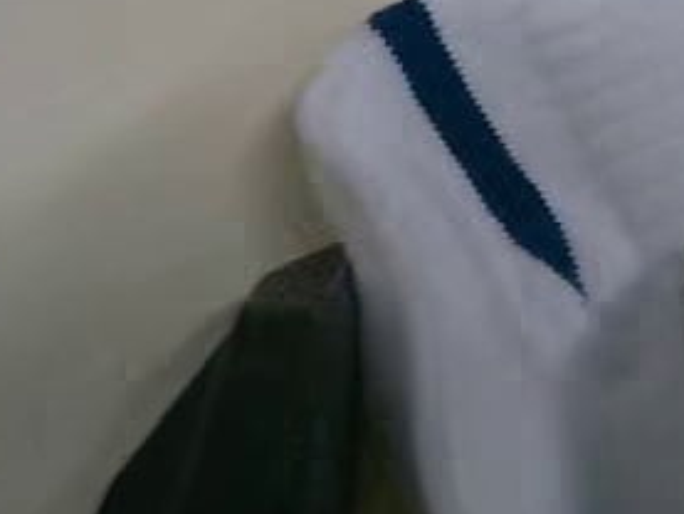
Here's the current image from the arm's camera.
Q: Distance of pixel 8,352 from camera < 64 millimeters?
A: no
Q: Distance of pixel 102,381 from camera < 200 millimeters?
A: yes
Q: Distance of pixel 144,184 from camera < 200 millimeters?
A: yes
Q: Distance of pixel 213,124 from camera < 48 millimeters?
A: no
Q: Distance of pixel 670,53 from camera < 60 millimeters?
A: no
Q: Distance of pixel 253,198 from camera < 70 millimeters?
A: no
